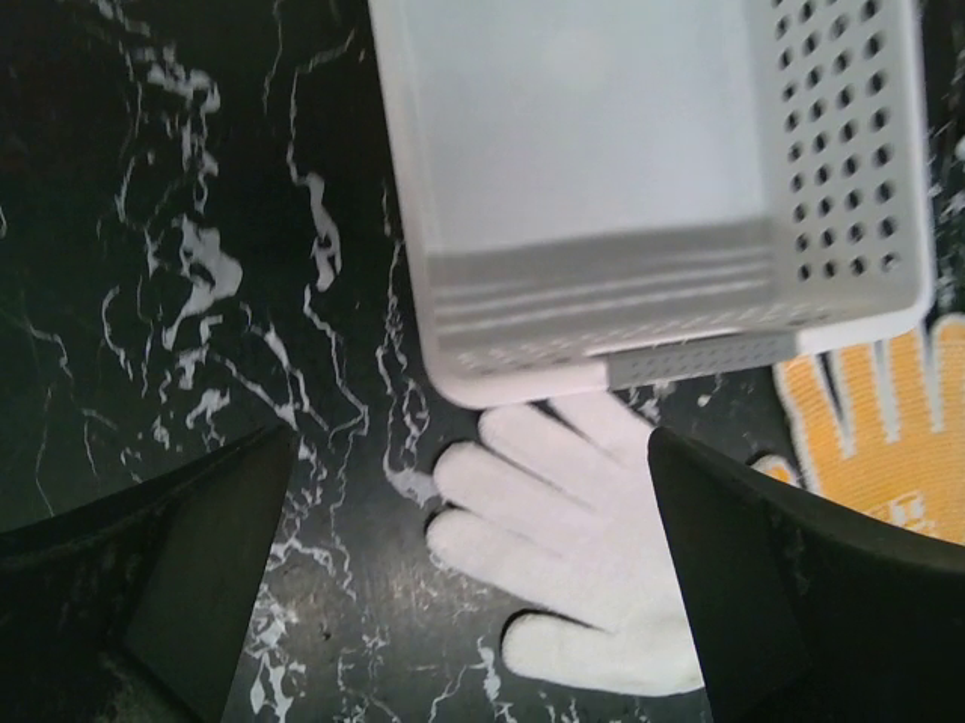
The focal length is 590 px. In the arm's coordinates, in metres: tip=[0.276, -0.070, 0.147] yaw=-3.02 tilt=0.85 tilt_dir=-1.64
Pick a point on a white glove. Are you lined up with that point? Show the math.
White glove: at (561, 527)
Where the gripper would land, going straight down: (411, 394)
Offset right in the image ≈ 0.074 m
Offset up in the image ≈ -0.069 m
Image right, in the arm's axes = (cos(yaw), sin(yaw)) = (cos(-3.02), sin(-3.02)) = (-0.993, -0.121)
Image up, in the arm's axes = (-sin(yaw), cos(yaw)) = (0.121, -0.993)
Move = offset right × image right + offset up × image up = 0.074 × (-0.993, -0.121) + (-0.069) × (0.121, -0.993) = (-0.082, 0.060) m
Target = tip + move = (0.276, -0.070) + (-0.082, 0.060) = (0.194, -0.010) m
Distance to move = √((-0.082)² + 0.060²) = 0.102 m
Lined up (within 0.02 m)? 0.102 ≥ 0.02, so no
